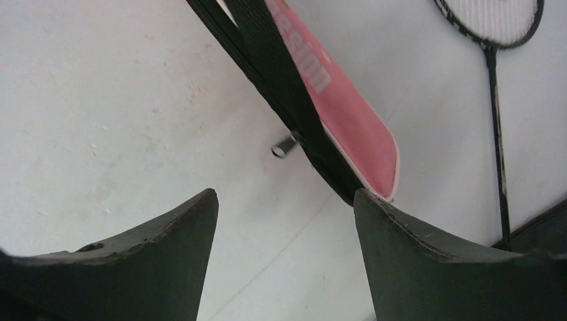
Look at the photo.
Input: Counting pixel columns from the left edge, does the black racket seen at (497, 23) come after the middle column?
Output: Yes
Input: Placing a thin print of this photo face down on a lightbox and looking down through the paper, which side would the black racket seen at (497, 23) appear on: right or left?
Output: Left
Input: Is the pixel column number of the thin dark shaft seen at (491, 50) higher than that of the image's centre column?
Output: Yes
